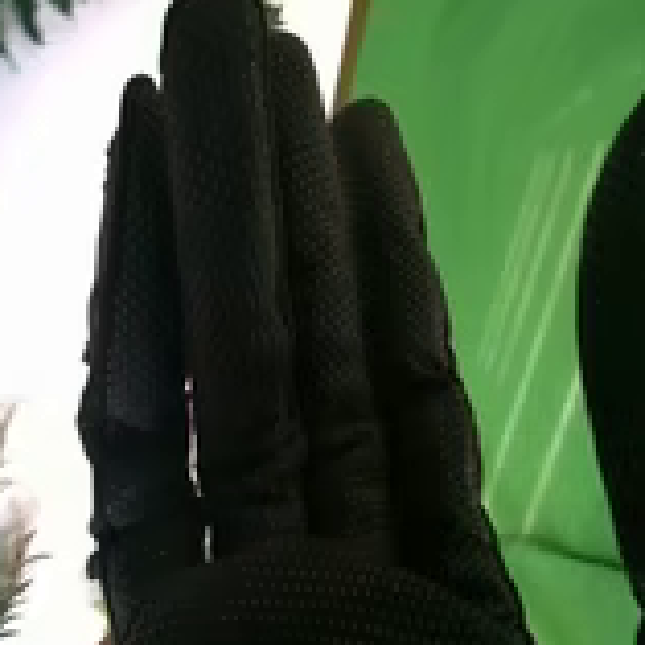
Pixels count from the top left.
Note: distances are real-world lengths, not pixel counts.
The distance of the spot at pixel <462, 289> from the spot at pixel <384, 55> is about 0.4 m.
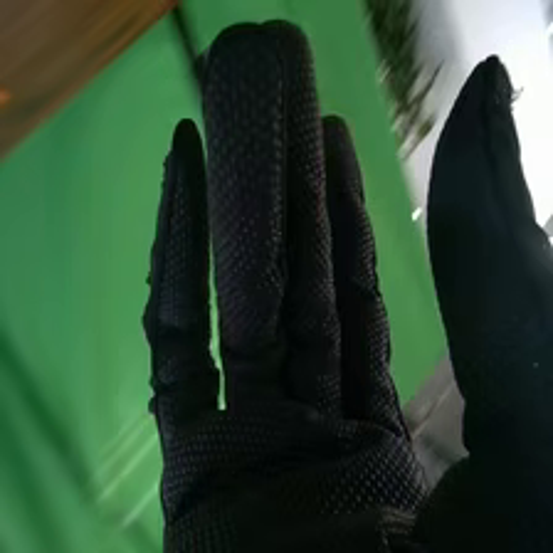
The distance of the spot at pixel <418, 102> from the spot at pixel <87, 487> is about 3.0 m.
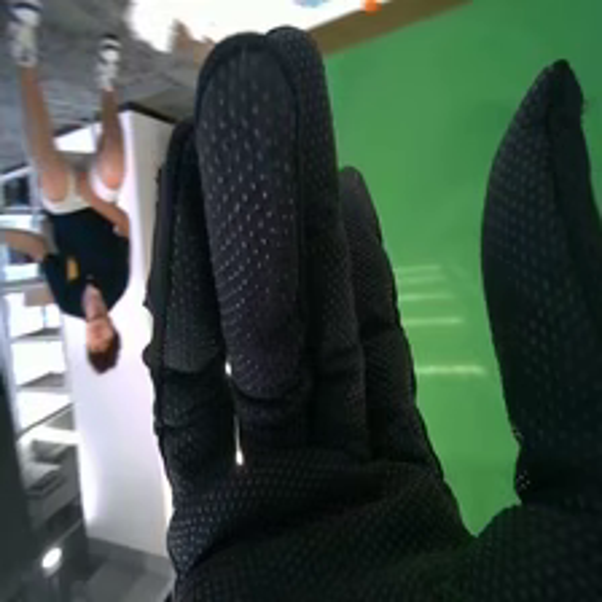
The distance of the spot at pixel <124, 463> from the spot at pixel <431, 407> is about 3.2 m.
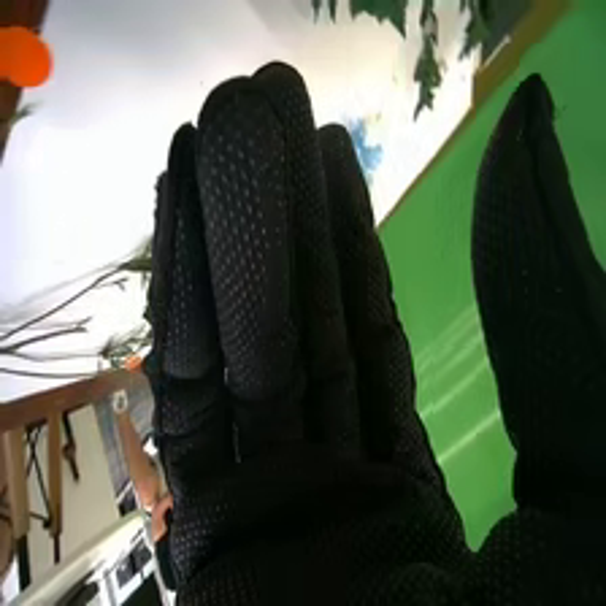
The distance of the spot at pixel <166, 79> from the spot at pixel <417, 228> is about 1.3 m.
